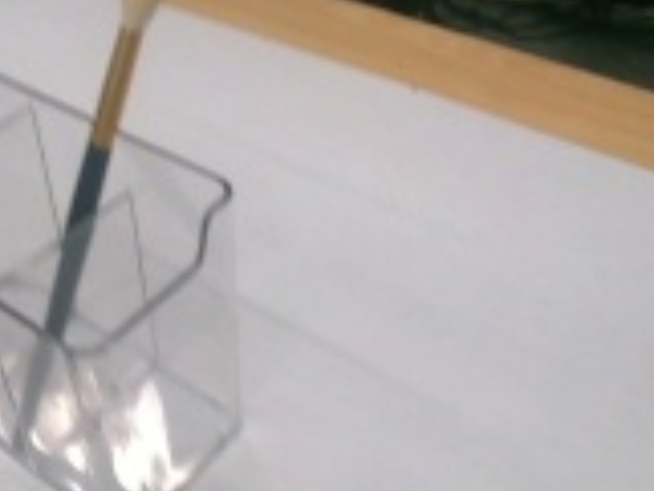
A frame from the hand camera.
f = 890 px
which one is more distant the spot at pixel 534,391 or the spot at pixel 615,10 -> the spot at pixel 615,10
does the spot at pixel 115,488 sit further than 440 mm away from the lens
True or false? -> false
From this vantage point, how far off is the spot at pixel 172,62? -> about 480 mm
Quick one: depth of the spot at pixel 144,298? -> about 285 mm
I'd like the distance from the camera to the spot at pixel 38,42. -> about 496 mm
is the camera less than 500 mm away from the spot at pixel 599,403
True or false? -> true
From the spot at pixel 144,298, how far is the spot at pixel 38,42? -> about 273 mm
